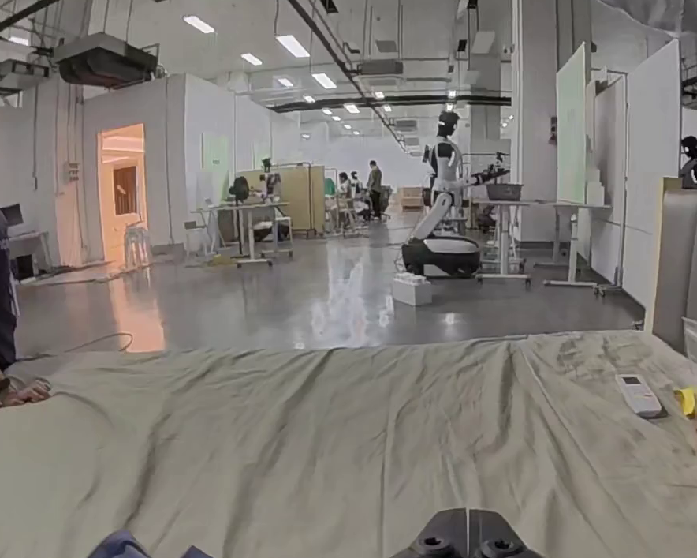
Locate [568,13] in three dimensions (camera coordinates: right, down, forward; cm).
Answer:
(270.3, -373.1, 493.1)

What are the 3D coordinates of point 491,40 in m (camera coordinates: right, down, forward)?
(2.045, -3.869, 6.299)

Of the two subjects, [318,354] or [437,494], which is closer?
[437,494]

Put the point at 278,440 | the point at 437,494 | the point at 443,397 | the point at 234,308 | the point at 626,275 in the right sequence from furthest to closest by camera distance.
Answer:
the point at 234,308
the point at 626,275
the point at 443,397
the point at 278,440
the point at 437,494

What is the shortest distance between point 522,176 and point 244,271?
356.6cm

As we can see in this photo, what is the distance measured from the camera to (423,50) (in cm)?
707.3

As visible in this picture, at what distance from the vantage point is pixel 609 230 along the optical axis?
330.6 cm

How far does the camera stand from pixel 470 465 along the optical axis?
1.692 feet

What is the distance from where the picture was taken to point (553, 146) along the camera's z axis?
16.896 ft

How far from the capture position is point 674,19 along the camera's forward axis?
0.784m

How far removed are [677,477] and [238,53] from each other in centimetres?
856.1

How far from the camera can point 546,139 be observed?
16.926 ft

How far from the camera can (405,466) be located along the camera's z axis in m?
0.534

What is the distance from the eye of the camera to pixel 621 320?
2.540 meters

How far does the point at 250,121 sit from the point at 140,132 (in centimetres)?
190.1

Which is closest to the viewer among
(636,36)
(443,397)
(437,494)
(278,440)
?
(437,494)

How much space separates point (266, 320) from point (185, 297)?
1.506 metres

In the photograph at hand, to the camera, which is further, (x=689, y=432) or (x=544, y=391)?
(x=544, y=391)

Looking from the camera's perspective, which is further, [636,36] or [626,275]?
[636,36]

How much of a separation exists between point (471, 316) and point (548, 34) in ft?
14.766

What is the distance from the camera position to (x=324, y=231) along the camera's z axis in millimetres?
7118

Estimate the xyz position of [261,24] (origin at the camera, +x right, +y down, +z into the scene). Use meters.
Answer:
(-1.712, -4.310, 6.968)

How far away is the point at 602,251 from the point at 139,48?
7.434m
